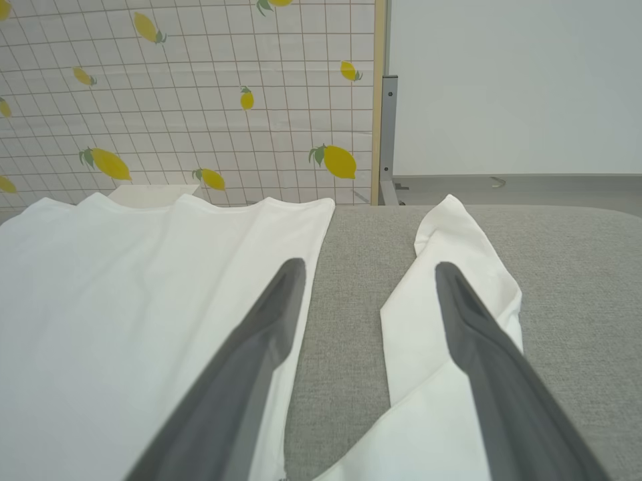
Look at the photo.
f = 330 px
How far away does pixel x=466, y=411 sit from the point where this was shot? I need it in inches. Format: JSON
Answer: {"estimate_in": 6.6}
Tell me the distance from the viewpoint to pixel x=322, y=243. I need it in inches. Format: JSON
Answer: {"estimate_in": 12.0}
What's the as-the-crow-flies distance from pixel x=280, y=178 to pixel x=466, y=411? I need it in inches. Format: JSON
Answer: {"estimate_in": 30.7}
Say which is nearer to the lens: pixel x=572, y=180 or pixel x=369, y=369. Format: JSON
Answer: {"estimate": "pixel x=369, y=369"}
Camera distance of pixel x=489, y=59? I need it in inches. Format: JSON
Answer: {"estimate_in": 31.9}
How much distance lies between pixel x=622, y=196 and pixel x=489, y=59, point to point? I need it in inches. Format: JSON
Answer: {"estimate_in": 26.3}
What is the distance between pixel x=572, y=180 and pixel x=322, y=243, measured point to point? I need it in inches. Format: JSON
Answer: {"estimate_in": 46.8}
